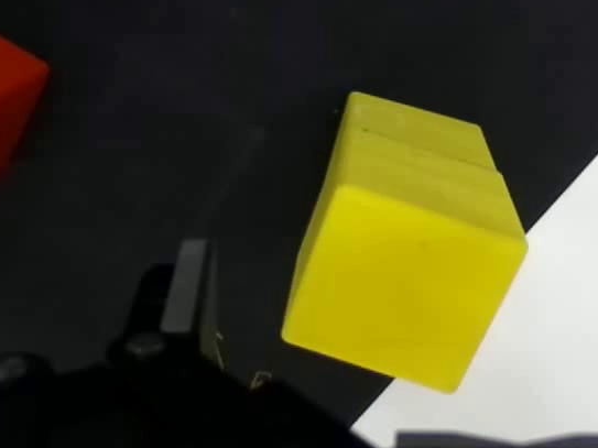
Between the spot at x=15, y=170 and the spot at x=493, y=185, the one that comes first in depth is the spot at x=493, y=185.
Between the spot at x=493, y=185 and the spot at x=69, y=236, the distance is 189mm.
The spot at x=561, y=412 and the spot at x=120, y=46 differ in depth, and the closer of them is the spot at x=120, y=46.
